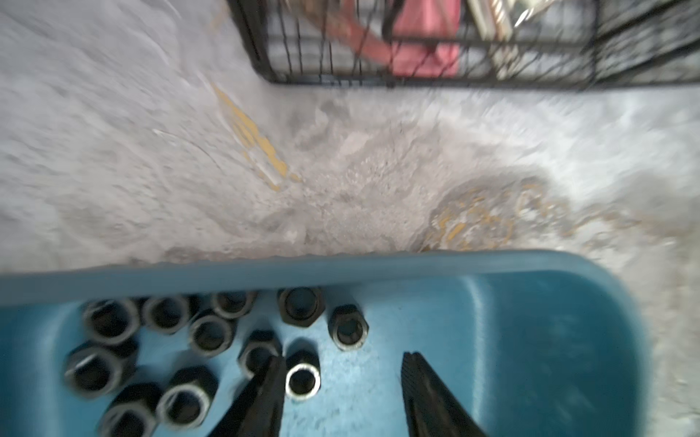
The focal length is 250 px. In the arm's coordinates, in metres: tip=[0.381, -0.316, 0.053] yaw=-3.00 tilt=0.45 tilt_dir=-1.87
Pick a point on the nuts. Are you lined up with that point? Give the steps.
Nuts: at (300, 380)
Going straight down, the gripper lands at: (335, 334)
Gap right in the image ~ -0.016 m
Gap up in the image ~ -0.022 m
Image right, in the arm's axes = (cos(yaw), sin(yaw)) = (cos(-3.00), sin(-3.00)) = (-0.990, -0.141)
Image up, in the arm's axes = (-sin(yaw), cos(yaw)) = (0.141, -0.990)
Move = gap right * image right + gap up * image up = -0.016 * (-0.990, -0.141) + (-0.022) * (0.141, -0.990) = (0.013, 0.024) m
New position = tip + move = (0.381, -0.316) + (0.013, 0.024) = (0.394, -0.292) m
Length of the move = sqrt(0.013**2 + 0.024**2) = 0.027 m
Lined up (within 0.02 m)? 0.027 >= 0.02, so no
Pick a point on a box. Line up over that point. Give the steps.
Box: at (531, 340)
Going straight down, the gripper lands at: (335, 334)
Gap right in the image ~ 0.085 m
Gap up in the image ~ 0.000 m
Image right, in the arm's axes = (cos(yaw), sin(yaw)) = (cos(-3.00), sin(-3.00)) = (-0.990, -0.141)
Image up, in the arm's axes = (-sin(yaw), cos(yaw)) = (0.141, -0.990)
Move = gap right * image right + gap up * image up = 0.085 * (-0.990, -0.141) + 0.000 * (0.141, -0.990) = (-0.084, -0.012) m
New position = tip + move = (0.381, -0.316) + (-0.084, -0.012) = (0.297, -0.328) m
Length of the move = sqrt((-0.084)**2 + (-0.012)**2) = 0.085 m
Lined up before the move (within 0.02 m)? 0.085 >= 0.02, so no
